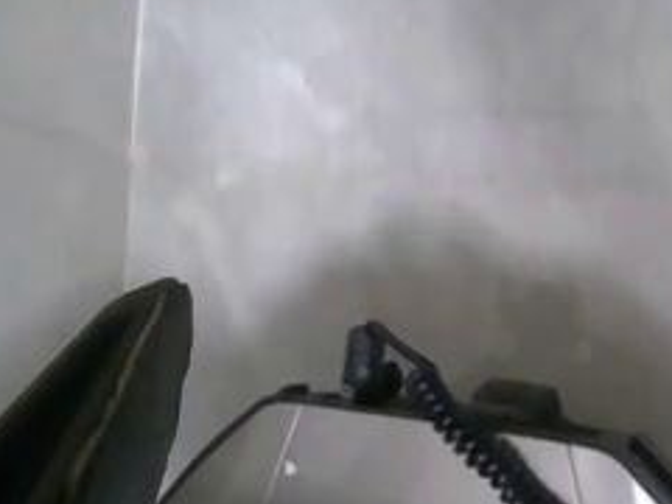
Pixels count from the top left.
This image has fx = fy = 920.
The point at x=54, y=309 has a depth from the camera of 90cm.
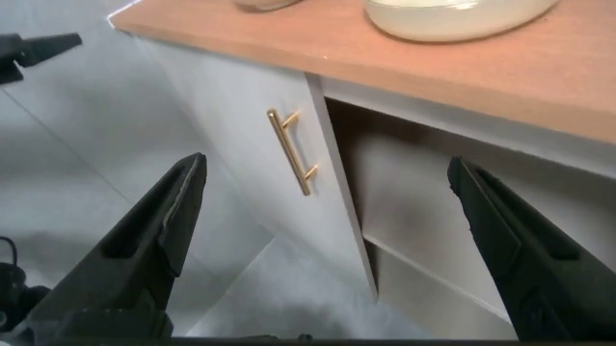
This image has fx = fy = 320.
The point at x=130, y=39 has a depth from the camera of 55cm.
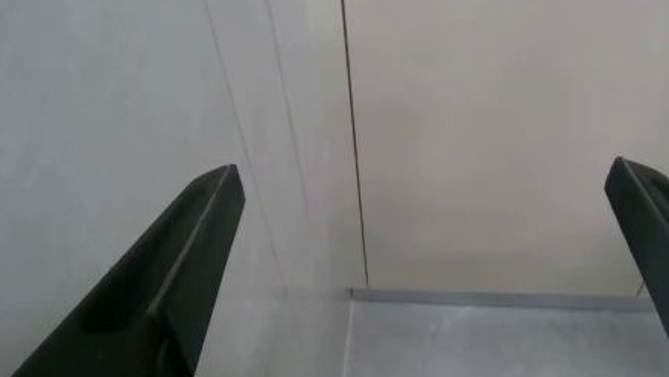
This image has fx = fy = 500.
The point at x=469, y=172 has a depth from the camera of 56cm.
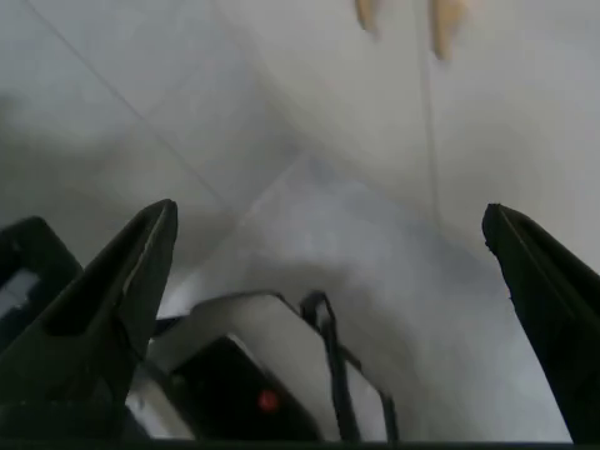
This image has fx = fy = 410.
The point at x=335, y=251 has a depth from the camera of 90cm.
